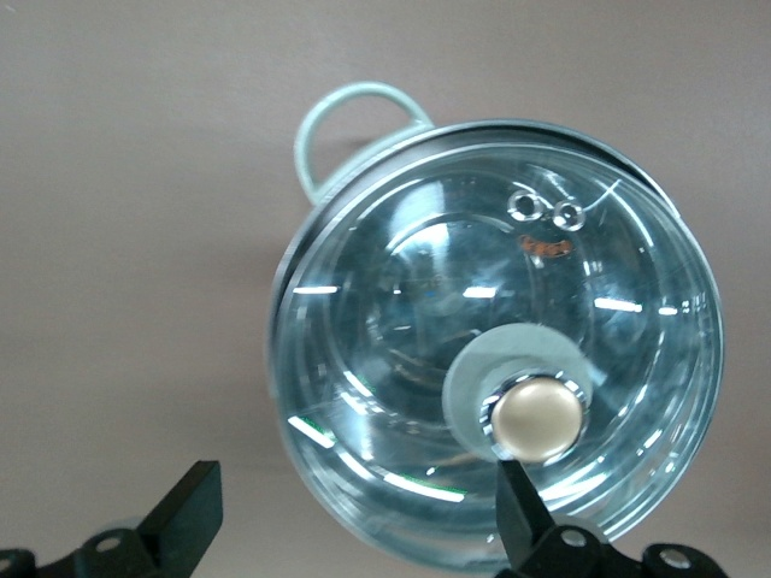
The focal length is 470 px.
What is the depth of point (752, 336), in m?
0.41
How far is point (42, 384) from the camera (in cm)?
37.5
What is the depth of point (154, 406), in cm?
38.7
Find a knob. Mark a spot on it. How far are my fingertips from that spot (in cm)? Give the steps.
Where the fingertips would meet: at (359, 470), depth: about 16.4 cm
Knob: at (540, 416), depth: about 19.1 cm
Ahead = object depth - fingertip depth = 19.1 - 16.4 = 2.7 cm
Right of the fingertips: about 7.2 cm
Down from the fingertips: about -1.2 cm
Total distance = sqrt(ahead^2 + right^2 + down^2) = sqrt(2.7^2 + 7.2^2 + (-1.2)^2) = 7.8 cm
